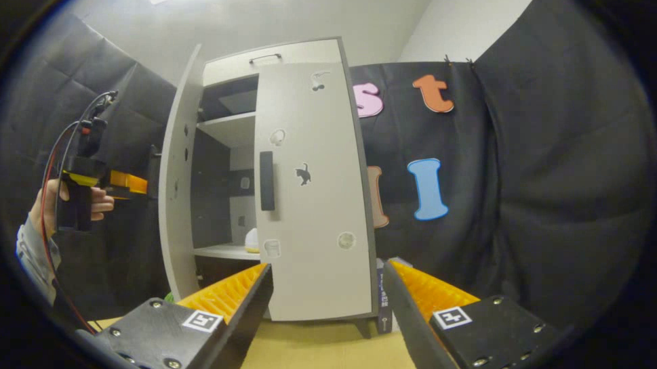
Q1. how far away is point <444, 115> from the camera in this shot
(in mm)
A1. Approx. 999 millimetres

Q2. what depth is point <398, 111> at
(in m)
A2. Approx. 1.06 metres

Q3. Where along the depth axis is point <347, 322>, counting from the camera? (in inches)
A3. Approx. 23 inches

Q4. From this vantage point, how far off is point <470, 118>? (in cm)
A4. Approx. 95 centimetres

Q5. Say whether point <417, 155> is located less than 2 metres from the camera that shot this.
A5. Yes

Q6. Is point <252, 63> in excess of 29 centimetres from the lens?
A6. Yes

